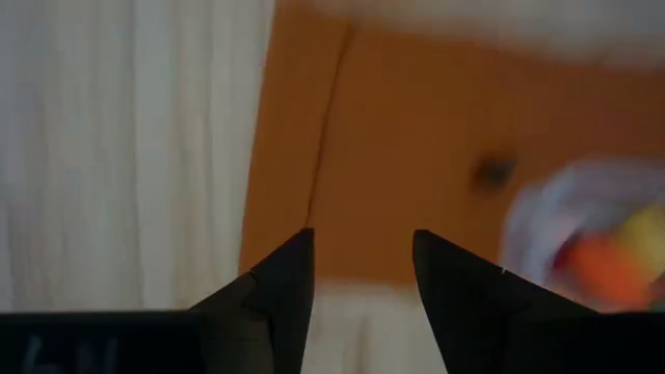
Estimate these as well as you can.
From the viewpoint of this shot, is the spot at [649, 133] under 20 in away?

Yes

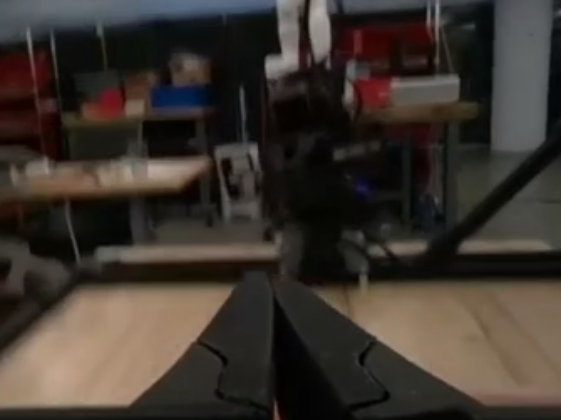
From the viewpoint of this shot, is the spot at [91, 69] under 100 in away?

No

